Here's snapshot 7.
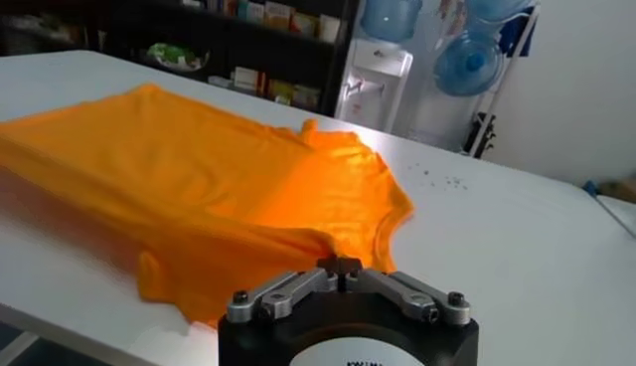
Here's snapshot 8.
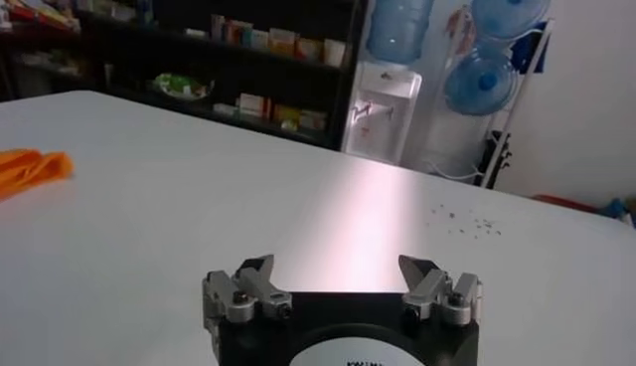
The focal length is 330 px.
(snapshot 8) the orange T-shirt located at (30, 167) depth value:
0.4 metres
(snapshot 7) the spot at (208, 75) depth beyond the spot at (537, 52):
0.3 metres
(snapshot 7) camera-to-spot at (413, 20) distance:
1.5 metres
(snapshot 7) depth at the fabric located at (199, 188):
0.4 metres
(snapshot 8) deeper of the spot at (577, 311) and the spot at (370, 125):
the spot at (370, 125)
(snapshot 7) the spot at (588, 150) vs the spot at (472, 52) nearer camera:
the spot at (472, 52)
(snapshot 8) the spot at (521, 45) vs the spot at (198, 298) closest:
the spot at (198, 298)
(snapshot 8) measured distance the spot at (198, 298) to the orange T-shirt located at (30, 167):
0.3 metres
